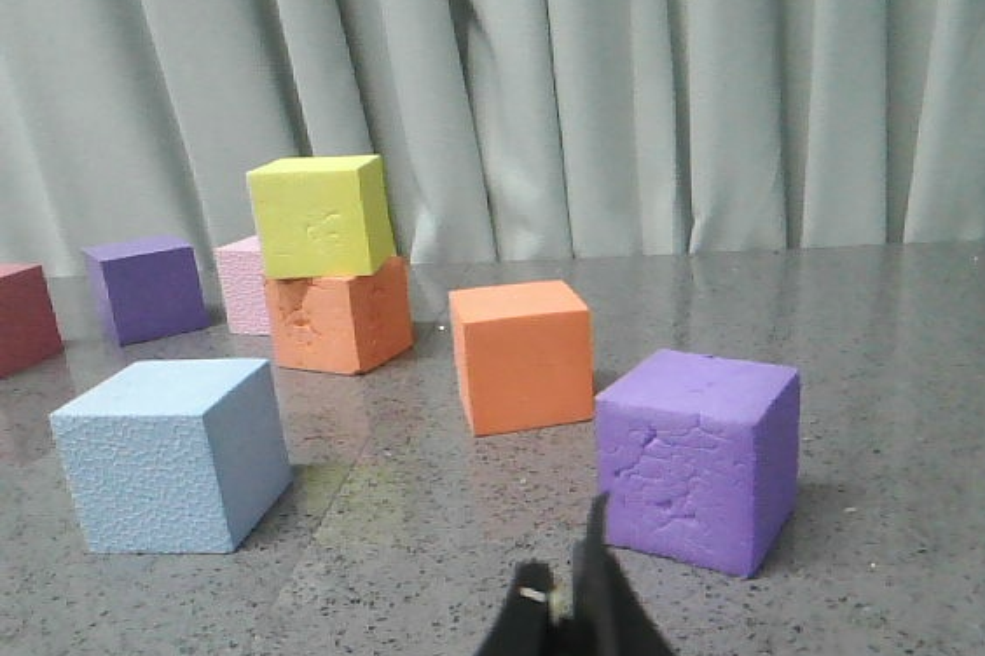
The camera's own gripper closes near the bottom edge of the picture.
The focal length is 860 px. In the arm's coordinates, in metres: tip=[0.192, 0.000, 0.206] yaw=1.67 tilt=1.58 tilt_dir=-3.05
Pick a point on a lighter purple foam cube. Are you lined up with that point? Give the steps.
Lighter purple foam cube: pixel (699, 456)
Going straight down, the gripper lands: below the image
Error right in the image ≈ 0.041 m
Error up in the image ≈ 0.166 m
Image right, in the arm's axes = (cos(yaw), sin(yaw)) = (cos(1.67), sin(1.67)) = (-0.099, 0.995)
Image up, in the arm's axes = (-sin(yaw), cos(yaw)) = (-0.995, -0.099)
Move = error right * image right + error up * image up = 0.041 * (-0.099, 0.995) + 0.166 * (-0.995, -0.099) = (-0.169, 0.024) m
Goal = tip + move = (0.192, 0.000) + (-0.169, 0.024) = (0.023, 0.024) m
Distance to move = sqrt((-0.169)^2 + 0.024^2) = 0.171 m
Lined up (within 0.02 m)? 0.171 >= 0.02, so no
